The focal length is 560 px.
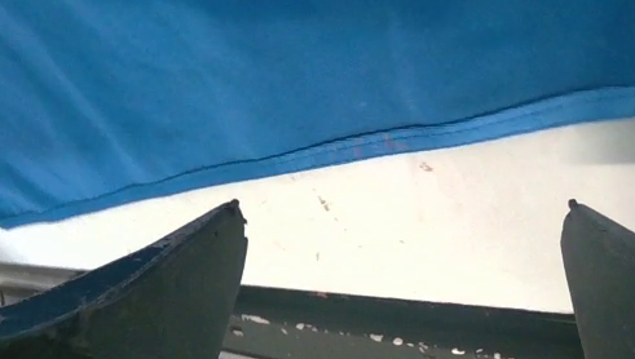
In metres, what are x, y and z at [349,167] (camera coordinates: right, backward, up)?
(0.013, -0.209, 0.005)

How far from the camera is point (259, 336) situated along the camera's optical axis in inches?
14.09

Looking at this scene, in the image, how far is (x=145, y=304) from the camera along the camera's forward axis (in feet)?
0.329

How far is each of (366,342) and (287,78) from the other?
15.4 centimetres

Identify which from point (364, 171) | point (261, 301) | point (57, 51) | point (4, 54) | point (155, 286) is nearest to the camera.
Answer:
point (155, 286)

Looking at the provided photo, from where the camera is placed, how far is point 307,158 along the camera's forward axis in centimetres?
21.7

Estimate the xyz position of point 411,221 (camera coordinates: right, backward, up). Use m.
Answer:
(0.036, -0.210, -0.016)

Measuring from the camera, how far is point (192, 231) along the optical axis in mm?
128

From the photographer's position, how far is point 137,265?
10.8cm

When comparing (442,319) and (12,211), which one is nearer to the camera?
(442,319)

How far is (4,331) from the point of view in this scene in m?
0.078

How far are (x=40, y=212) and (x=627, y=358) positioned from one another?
0.395 m

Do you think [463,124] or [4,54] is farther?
[4,54]

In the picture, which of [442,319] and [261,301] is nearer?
[442,319]

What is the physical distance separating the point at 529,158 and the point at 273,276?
0.173 meters

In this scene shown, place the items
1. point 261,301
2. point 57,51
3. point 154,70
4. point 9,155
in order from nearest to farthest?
point 154,70 < point 57,51 < point 261,301 < point 9,155

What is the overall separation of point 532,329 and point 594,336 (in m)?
0.103

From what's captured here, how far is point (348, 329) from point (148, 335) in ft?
0.659

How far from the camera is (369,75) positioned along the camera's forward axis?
0.172 metres

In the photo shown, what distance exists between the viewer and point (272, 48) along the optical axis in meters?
0.189

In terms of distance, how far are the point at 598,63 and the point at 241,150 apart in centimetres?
14.8

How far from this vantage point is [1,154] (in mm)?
381

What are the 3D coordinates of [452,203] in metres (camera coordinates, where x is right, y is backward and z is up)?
(0.047, -0.191, -0.008)
